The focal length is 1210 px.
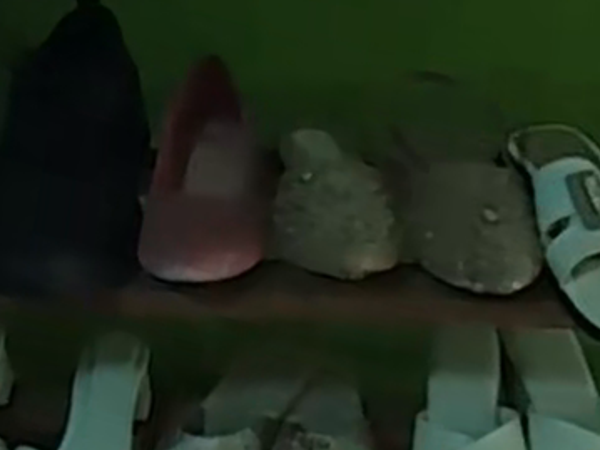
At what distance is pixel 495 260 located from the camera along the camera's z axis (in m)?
0.69

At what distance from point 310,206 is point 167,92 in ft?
0.69

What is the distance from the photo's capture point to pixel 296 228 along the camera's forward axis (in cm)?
72.9

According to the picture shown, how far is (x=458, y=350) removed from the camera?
2.989ft

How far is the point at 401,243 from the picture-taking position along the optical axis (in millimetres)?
740

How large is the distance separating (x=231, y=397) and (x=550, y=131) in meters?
0.32

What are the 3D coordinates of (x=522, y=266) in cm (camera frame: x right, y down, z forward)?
(12.2, 2.4, 68.1)

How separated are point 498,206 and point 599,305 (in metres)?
0.08

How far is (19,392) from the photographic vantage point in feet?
3.23

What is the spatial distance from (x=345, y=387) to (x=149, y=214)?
29.2 cm

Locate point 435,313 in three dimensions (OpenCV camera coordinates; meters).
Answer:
(0.083, 0.055, 0.748)

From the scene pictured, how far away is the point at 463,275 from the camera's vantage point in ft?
2.29

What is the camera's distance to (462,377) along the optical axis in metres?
0.91

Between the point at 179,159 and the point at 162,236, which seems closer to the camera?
the point at 162,236

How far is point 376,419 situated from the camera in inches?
38.26

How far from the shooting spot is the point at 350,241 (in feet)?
2.26

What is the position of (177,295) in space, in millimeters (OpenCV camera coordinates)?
(-74, 43, 731)

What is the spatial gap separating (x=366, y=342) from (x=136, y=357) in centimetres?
18.5

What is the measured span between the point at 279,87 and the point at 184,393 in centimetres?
26.3

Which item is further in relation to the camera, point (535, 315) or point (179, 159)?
point (179, 159)
